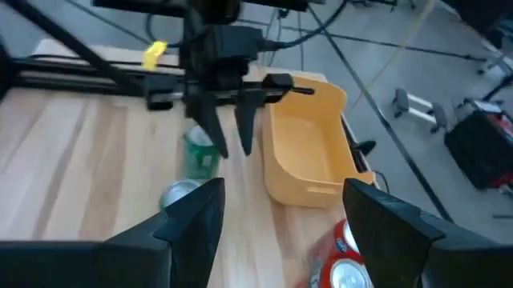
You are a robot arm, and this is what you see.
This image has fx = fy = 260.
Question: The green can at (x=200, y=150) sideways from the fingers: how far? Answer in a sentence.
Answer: It comes to 10.2 cm to the left.

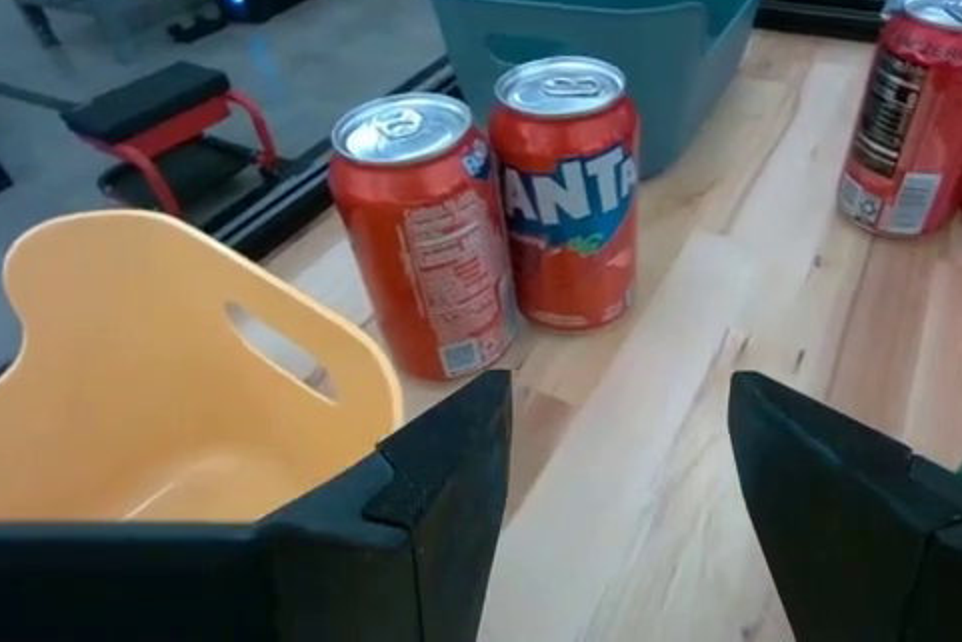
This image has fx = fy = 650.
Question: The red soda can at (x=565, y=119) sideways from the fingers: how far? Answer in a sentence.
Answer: It comes to 0.9 cm to the left.

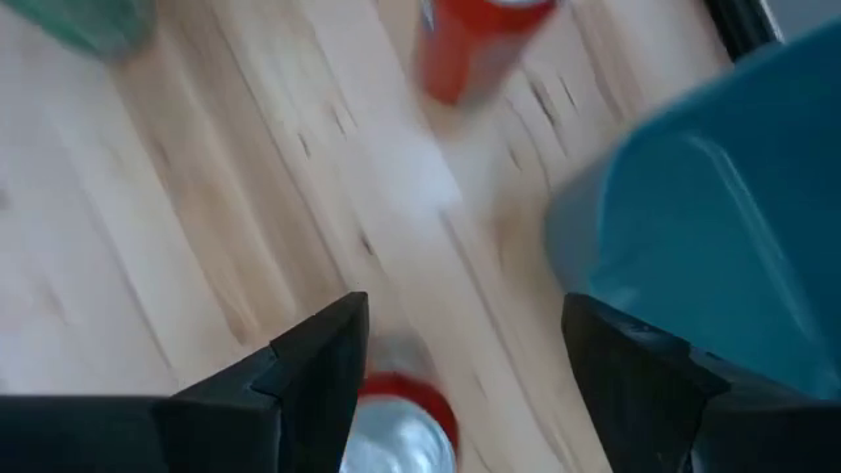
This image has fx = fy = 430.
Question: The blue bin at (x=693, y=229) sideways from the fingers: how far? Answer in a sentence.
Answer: It comes to 17.8 cm to the right.

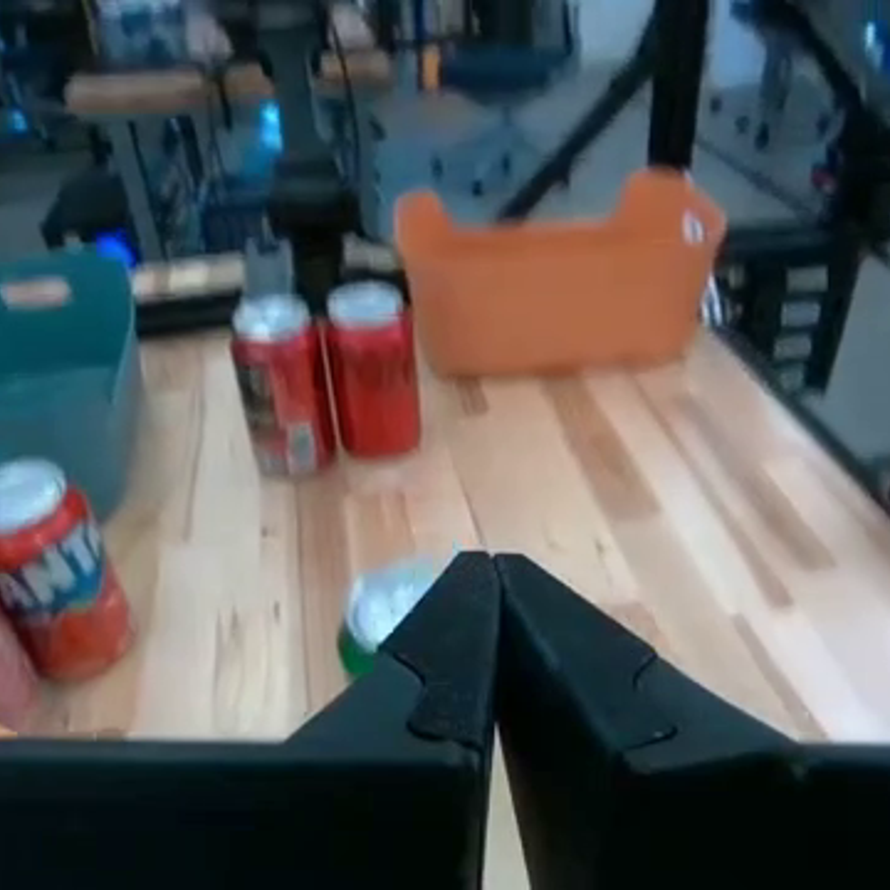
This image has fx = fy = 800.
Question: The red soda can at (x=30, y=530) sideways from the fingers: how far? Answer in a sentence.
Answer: It comes to 21.2 cm to the left.

